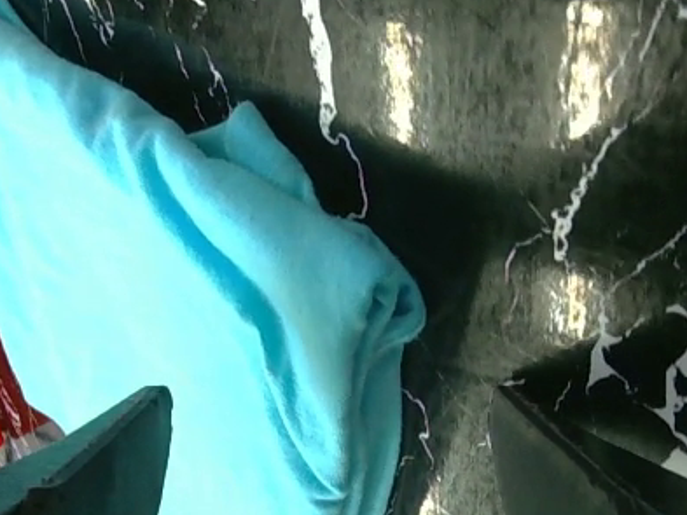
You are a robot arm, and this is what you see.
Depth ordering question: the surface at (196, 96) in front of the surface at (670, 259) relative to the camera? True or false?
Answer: False.
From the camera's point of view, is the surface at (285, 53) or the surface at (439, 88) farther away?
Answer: It would be the surface at (285, 53).
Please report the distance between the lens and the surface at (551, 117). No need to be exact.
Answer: Approximately 118 mm.
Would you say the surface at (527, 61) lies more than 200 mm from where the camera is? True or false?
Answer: False.
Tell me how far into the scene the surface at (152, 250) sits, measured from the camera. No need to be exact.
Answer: Approximately 181 mm.
